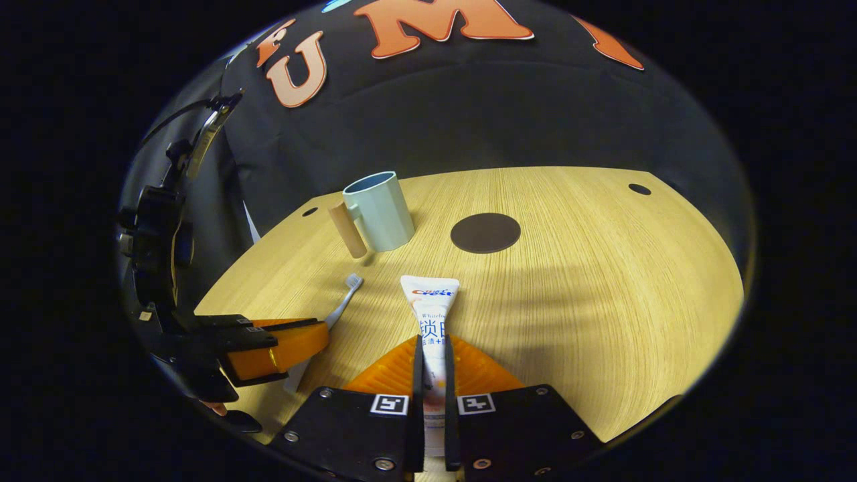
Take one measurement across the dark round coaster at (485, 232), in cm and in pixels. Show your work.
Real span ≈ 9.0 cm
Edges: (450, 233), (520, 233)
Apparent span = 520 − 450 = 70 px
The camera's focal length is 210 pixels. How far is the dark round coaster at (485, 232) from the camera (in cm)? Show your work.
Distance from the camera = focal length × real span ÷ apparent span = 210 × 9.0 ÷ 70 = 27.0 cm
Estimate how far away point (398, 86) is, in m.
0.348
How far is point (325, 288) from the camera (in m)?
0.256
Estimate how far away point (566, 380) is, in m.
0.098
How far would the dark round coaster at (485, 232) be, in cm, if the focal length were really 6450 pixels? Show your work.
Distance from the camera = focal length × real span ÷ apparent span = 6450 × 9.0 ÷ 70 = 829.3 cm
